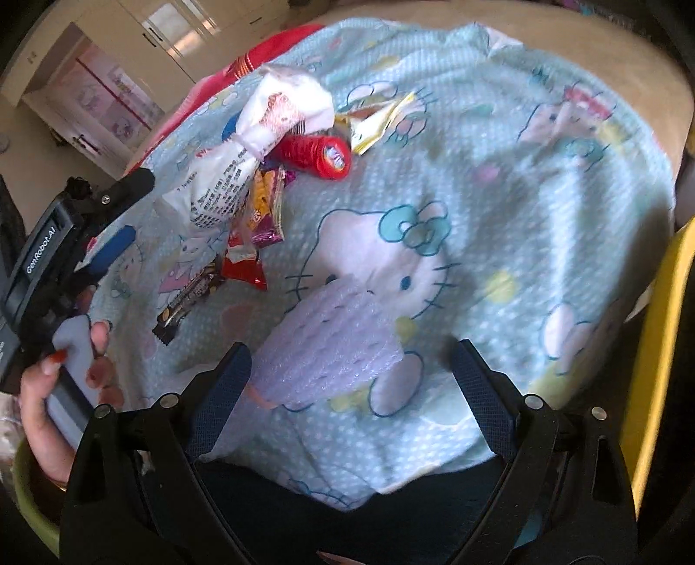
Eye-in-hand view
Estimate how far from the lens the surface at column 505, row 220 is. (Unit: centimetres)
The depth is 12.2 cm.
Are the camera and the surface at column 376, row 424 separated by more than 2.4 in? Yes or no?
yes
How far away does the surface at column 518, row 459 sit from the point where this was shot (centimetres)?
4.3 cm from the camera.
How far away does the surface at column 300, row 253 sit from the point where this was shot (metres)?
Roughly 0.164 m from the viewpoint.
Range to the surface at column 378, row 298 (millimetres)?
Close to 145 mm.
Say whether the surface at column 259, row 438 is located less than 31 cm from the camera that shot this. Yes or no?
yes
